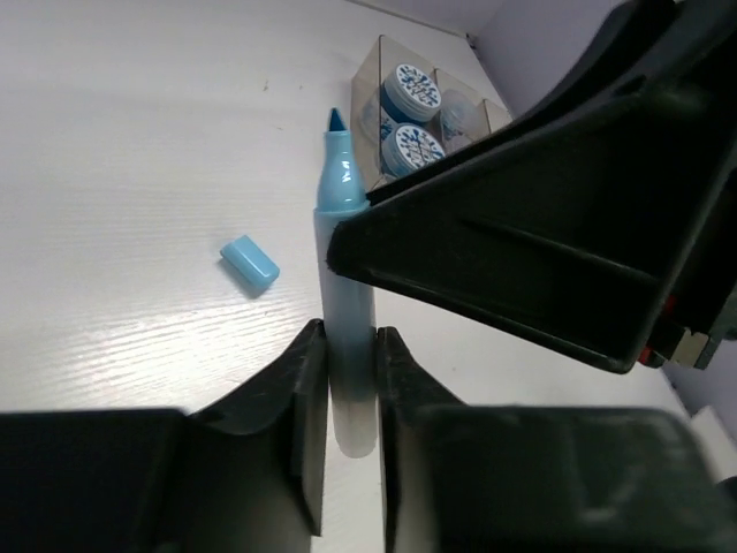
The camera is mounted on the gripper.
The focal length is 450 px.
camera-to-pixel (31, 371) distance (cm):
24.0
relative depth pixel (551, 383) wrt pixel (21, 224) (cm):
20.3
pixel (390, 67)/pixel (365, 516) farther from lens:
pixel (390, 67)
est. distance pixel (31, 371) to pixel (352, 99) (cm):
41.0
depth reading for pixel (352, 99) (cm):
51.4
